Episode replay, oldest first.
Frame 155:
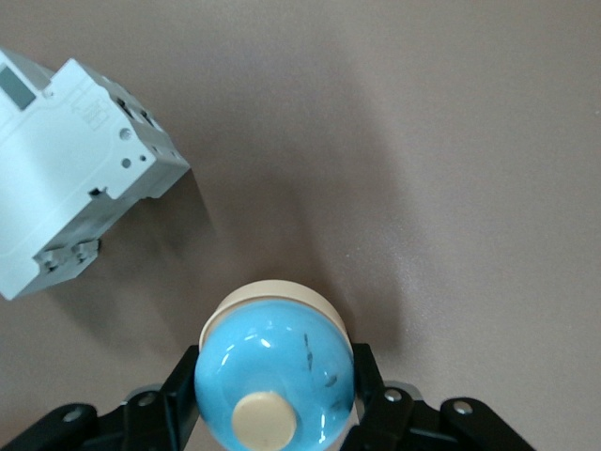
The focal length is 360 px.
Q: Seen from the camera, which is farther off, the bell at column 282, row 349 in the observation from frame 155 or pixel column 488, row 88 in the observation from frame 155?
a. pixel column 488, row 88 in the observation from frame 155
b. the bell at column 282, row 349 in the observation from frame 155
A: a
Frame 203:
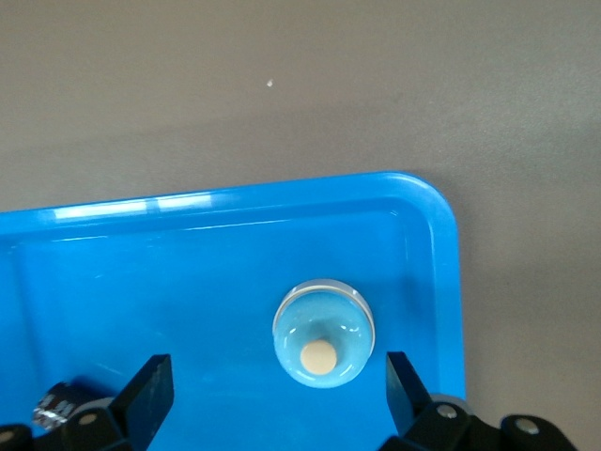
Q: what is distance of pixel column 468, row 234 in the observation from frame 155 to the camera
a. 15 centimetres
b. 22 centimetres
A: a
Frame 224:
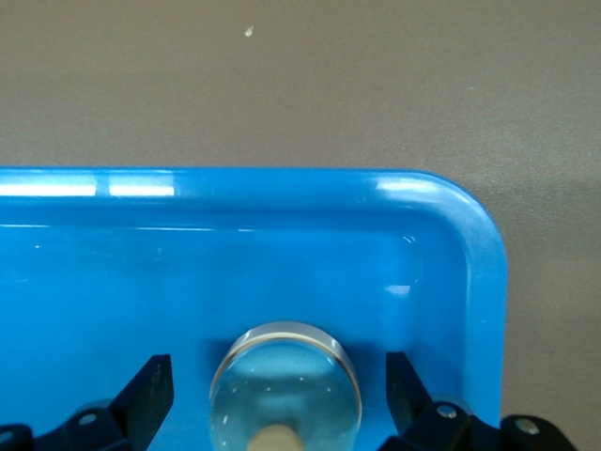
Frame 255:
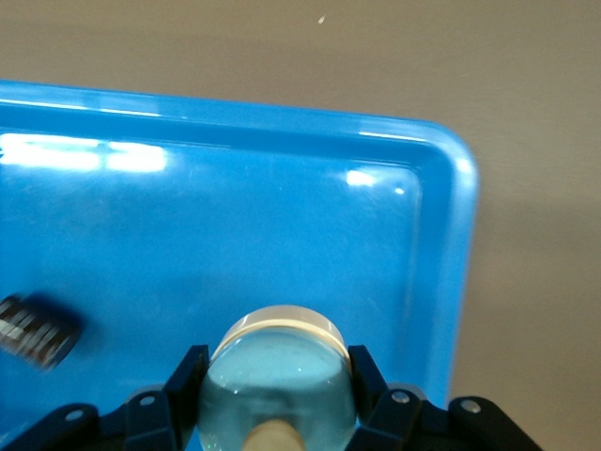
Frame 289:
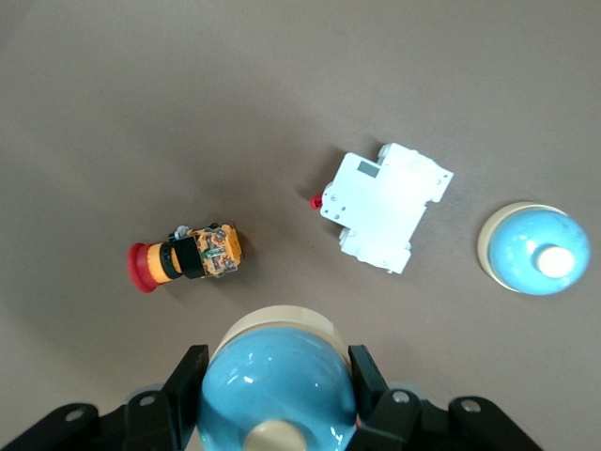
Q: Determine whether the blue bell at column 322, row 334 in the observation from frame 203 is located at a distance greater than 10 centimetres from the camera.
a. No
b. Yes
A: b
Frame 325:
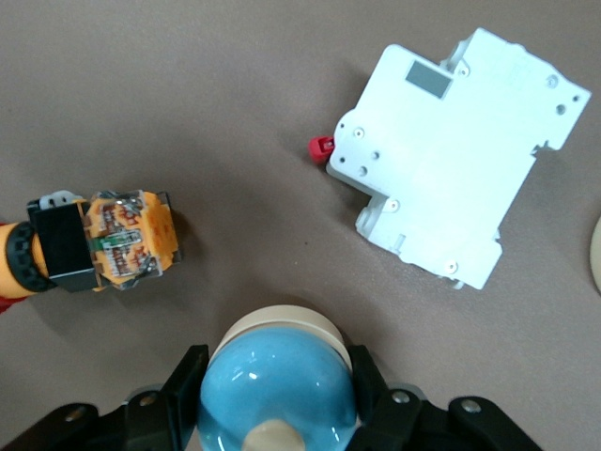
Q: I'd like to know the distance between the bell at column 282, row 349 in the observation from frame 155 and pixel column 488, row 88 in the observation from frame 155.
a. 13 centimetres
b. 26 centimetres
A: a
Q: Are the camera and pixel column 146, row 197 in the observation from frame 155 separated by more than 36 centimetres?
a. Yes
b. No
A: b
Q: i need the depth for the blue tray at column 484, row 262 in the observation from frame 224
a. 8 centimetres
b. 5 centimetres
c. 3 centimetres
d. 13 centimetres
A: d
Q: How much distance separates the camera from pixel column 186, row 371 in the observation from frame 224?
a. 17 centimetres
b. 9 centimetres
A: a
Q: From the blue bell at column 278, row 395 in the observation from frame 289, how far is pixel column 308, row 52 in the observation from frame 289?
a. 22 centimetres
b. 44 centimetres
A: a
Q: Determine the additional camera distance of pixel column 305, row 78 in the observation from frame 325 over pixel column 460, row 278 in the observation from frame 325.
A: 3 centimetres
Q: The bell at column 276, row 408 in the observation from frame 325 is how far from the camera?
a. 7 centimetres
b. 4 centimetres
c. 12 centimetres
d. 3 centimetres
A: c
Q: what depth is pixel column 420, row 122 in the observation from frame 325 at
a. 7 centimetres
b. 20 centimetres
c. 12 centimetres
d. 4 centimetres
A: c
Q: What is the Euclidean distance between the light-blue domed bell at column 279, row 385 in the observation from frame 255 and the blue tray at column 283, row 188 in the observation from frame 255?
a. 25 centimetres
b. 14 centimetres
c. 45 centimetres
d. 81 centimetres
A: b
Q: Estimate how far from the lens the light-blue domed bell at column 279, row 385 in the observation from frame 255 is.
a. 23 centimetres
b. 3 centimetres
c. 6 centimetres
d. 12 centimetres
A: d
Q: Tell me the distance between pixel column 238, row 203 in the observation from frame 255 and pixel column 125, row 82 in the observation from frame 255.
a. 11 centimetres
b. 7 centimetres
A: a
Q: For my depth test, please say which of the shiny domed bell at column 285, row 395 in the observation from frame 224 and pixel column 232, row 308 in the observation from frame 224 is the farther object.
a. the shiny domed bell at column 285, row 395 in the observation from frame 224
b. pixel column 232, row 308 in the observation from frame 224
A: b
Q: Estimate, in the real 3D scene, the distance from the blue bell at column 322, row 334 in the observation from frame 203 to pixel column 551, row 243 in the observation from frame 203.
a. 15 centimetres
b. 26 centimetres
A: a
